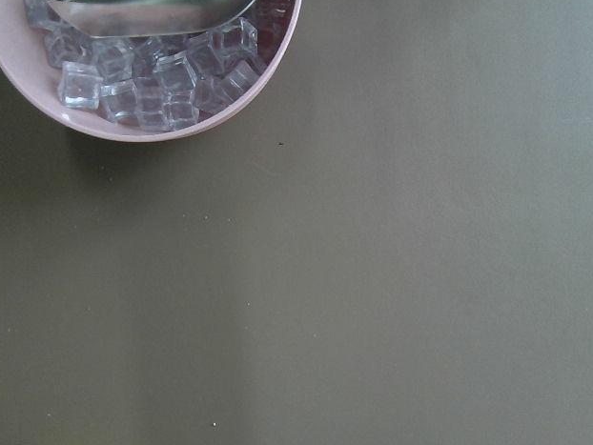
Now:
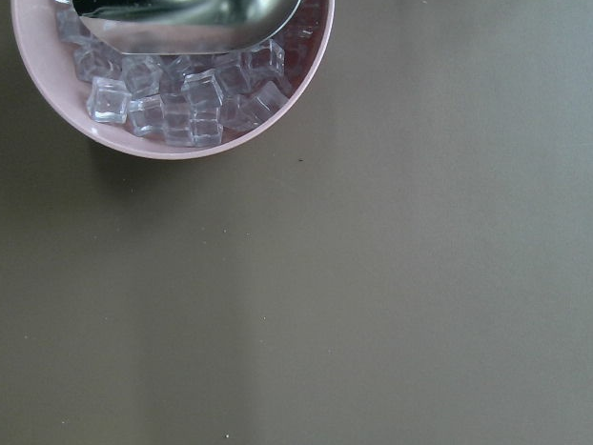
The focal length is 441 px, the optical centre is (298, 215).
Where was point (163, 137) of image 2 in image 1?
[138, 122]
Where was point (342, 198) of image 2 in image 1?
[324, 181]
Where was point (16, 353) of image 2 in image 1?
[0, 347]
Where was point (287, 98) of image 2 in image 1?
[259, 76]
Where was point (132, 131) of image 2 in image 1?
[107, 116]
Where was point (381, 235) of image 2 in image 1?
[364, 217]
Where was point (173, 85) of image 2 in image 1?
[145, 68]
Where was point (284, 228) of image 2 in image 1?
[266, 212]
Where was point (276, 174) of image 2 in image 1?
[257, 159]
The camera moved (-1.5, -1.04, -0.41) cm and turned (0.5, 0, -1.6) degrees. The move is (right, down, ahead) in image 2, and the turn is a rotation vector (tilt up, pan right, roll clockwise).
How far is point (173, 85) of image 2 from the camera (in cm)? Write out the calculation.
Same point in image 1: (145, 68)
Lens distortion: small
With the camera's turn undone = (145, 68) rotated by (-0.5, 0, 1.6) degrees = (150, 68)
Disparity in x = 150 - 173 = -23 px
Pixels from centre = 150 - 298 = -148 px
Depth = (focal length * move right - pixels from centre * move ahead) / disparity = (441 * (-1.5) - (-148) * (-0.41)) / (-23) = (-661.5 - 60.68) / (-23) = -722.18 / (-23) = 31.4 cm
